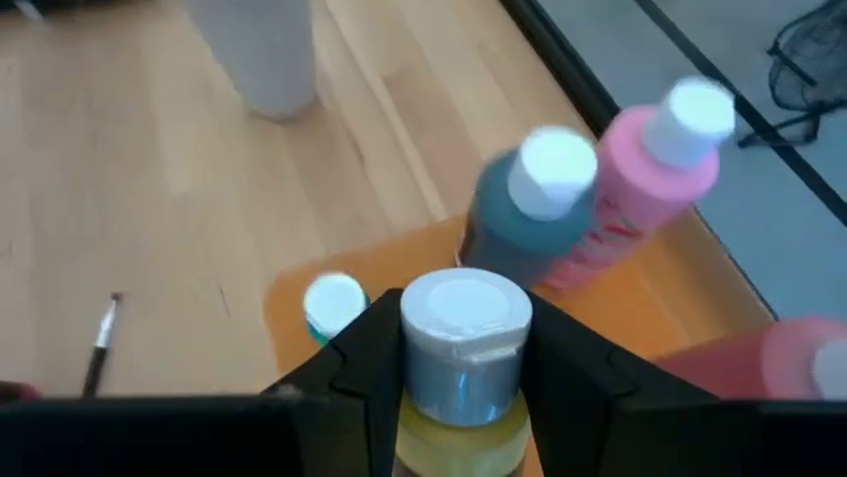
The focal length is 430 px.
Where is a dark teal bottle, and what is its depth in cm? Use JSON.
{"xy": [531, 216], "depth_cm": 16.2}
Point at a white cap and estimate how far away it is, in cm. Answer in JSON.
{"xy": [692, 125], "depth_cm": 16.0}
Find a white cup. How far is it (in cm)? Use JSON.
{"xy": [254, 31], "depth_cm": 26.2}
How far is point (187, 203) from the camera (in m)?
0.318
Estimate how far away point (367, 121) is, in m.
0.357
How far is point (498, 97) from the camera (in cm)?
37.5
